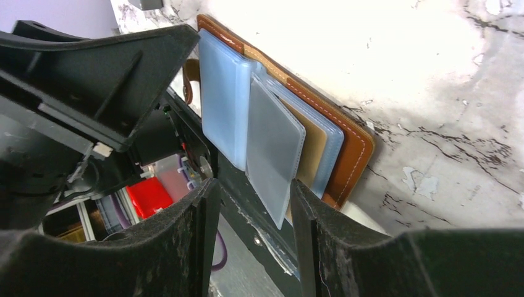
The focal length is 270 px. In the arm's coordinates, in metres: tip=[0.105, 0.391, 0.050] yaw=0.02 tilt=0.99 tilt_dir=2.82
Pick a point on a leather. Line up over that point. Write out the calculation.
Leather: pixel (357, 148)
Spot straight below the gripper: (284, 170)
Offset right in the picture ≈ 0.038 m
Offset up in the picture ≈ 0.031 m
Picture right, in the arm's axes = (cos(yaw), sin(yaw)) = (cos(0.02), sin(0.02)) = (1.000, 0.020)
Picture up, in the arm's axes = (-sin(yaw), cos(yaw)) = (-0.020, 1.000)
Move = offset right × picture right + offset up × picture up = 0.038 × (1.000, 0.020) + 0.031 × (-0.020, 1.000) = (0.037, 0.032) m
New position = tip + move = (0.105, 0.391) + (0.037, 0.032) = (0.142, 0.423) m
Length of the move = √(0.037² + 0.032²) = 0.049 m
Lined up before the move (within 0.02 m)? 0.049 ≥ 0.02, so no
